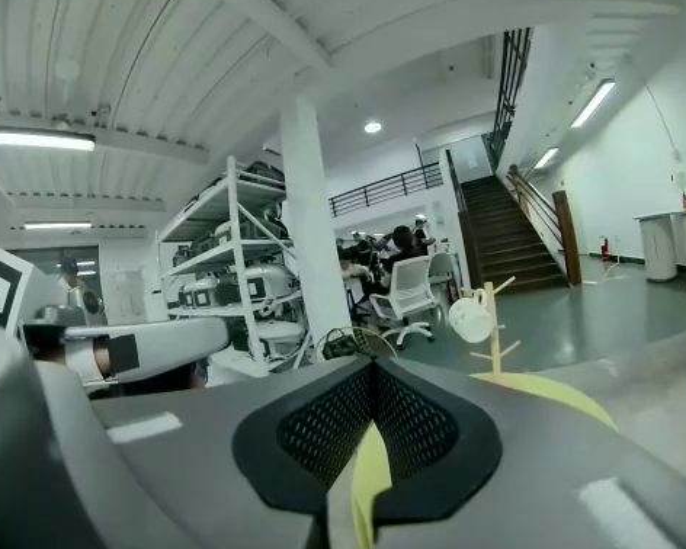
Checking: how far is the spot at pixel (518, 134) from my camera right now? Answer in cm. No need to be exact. 247
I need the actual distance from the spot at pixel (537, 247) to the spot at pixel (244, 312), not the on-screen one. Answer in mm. 3898
